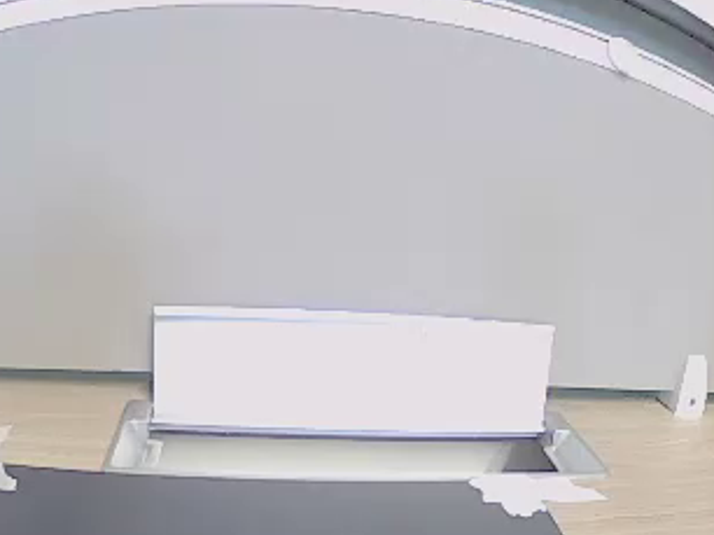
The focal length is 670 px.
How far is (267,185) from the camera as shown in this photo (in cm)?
47.6

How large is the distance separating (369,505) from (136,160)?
0.955ft

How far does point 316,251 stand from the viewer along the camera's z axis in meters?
0.493

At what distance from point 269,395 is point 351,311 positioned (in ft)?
0.289

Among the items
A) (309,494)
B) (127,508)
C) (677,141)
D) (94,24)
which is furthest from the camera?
(677,141)

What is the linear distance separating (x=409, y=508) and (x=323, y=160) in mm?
250

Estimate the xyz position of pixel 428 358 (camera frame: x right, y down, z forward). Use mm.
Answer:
(54, 69, 505)

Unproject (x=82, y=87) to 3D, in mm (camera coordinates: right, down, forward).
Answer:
(-199, -147, 436)

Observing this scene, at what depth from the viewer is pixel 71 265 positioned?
468 millimetres

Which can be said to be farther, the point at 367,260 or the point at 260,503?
the point at 367,260

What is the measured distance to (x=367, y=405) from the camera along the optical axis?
19.66 inches

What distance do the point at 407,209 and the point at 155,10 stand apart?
0.250 meters

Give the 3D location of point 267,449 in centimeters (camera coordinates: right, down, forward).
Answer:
(-6.5, 13.1, 46.7)

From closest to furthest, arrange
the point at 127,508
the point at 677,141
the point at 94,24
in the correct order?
the point at 127,508 < the point at 94,24 < the point at 677,141

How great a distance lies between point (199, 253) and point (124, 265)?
58 millimetres

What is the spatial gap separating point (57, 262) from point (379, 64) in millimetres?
286

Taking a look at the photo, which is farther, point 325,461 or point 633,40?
point 633,40

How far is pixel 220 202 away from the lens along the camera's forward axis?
0.474 metres

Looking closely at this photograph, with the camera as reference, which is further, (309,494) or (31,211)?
(31,211)

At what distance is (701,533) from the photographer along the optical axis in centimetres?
35.0

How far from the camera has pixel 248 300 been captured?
494 mm

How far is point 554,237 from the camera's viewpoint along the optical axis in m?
0.514

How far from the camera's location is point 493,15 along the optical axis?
465 millimetres
